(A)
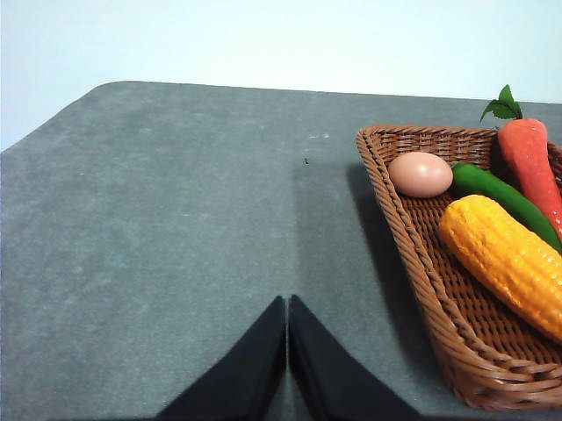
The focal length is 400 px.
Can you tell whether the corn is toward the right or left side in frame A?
right
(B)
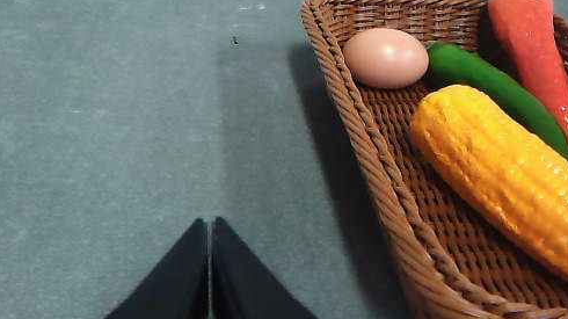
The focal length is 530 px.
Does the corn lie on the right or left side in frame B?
right
